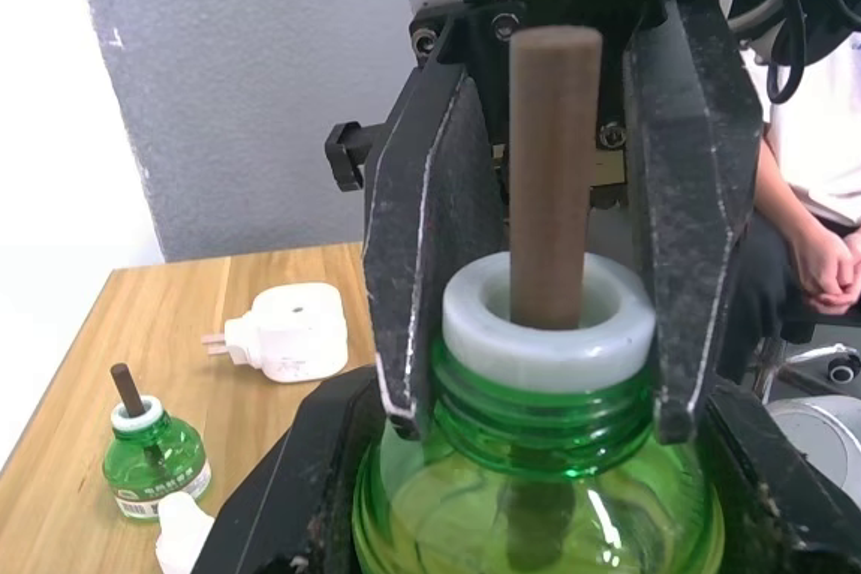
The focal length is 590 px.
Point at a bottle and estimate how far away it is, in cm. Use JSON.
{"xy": [518, 471], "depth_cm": 6.0}
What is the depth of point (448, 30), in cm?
9.6
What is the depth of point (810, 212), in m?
0.915
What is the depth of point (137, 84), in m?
0.585
